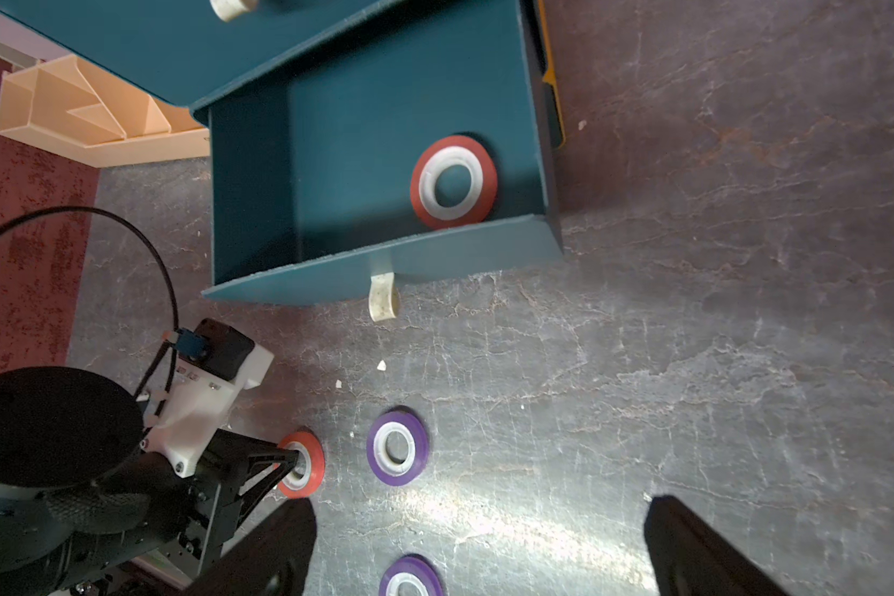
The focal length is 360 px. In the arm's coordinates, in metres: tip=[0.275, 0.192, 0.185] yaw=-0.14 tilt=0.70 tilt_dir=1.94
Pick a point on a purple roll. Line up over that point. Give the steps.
Purple roll: pixel (411, 572)
Going straight down, the gripper lands at: (569, 424)
Gap right in the image ≈ -0.121 m
Gap up in the image ≈ -0.110 m
Image right, in the arm's axes = (cos(yaw), sin(yaw)) = (cos(-0.14), sin(-0.14)) = (0.990, -0.140)
Image up, in the arm's axes = (-sin(yaw), cos(yaw)) = (0.140, 0.990)
Move = gap right * image right + gap up * image up = -0.121 * (0.990, -0.140) + (-0.110) * (0.140, 0.990) = (-0.135, -0.092) m
New position = tip + move = (0.275, 0.192) + (-0.135, -0.092) = (0.140, 0.100) m
Distance to move = sqrt((-0.135)^2 + (-0.092)^2) = 0.163 m
Already lined up (within 0.02 m)? 0.163 >= 0.02, so no
